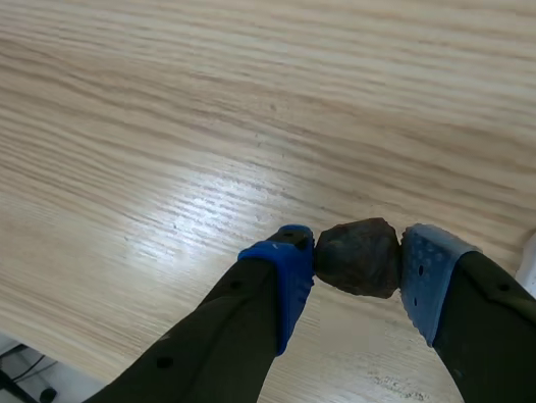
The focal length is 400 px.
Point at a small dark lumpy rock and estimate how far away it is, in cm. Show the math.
Position in the image: (357, 253)
Edges: (315, 257), (399, 257)
Apparent span = 399 - 315 = 84 px
Actual span ≈ 2.9 cm
Depth = focal length · actual span / apparent span = 400 · 2.9 / 84 = 13.8 cm
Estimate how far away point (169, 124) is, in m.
0.166
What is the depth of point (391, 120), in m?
0.131
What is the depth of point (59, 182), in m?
0.207
